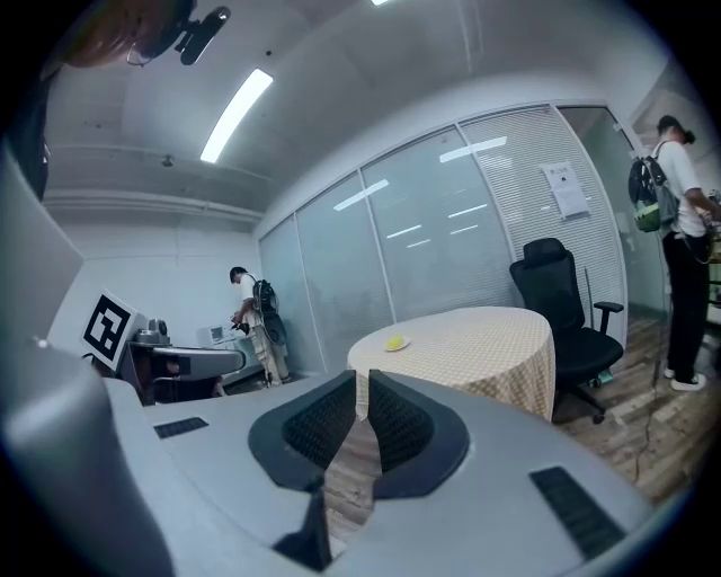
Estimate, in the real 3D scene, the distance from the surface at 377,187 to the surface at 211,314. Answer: 273.8 cm
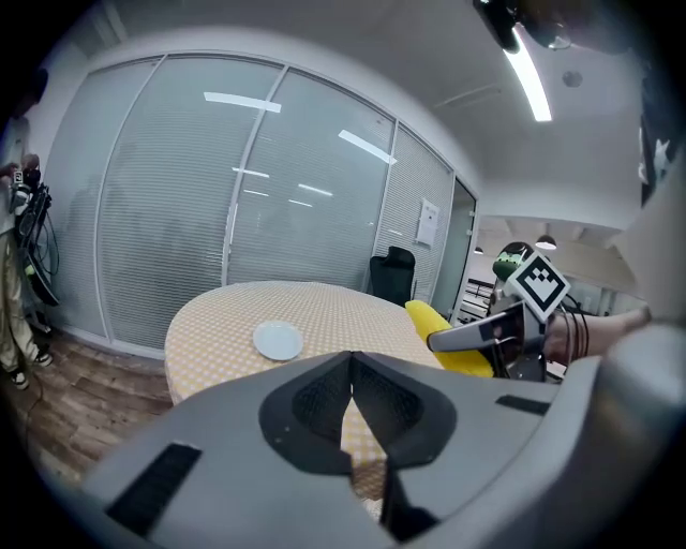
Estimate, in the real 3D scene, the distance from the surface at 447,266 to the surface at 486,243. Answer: 96.5 cm
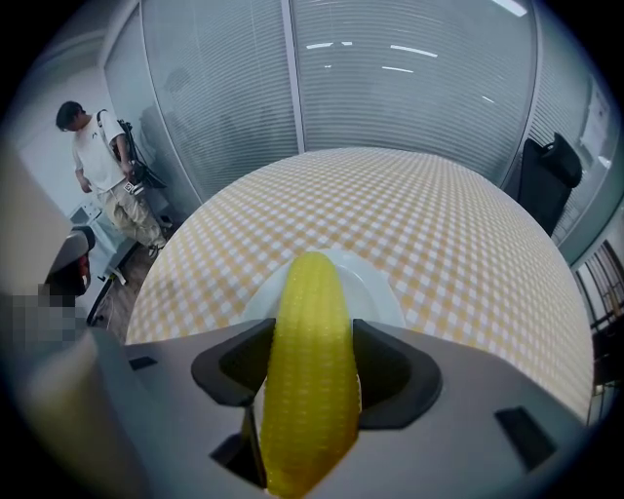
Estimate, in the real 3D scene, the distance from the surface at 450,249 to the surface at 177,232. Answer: 43.7 cm
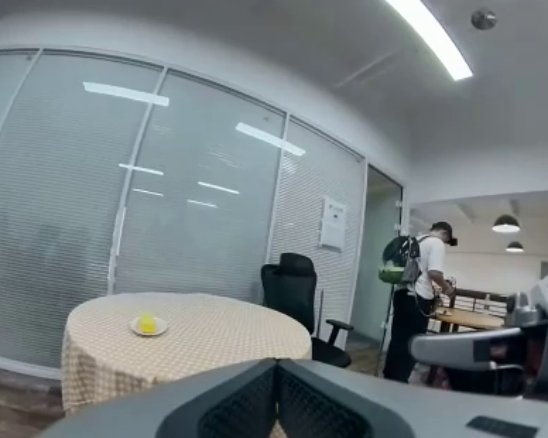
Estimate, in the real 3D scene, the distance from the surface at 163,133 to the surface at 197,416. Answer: 165.3 cm
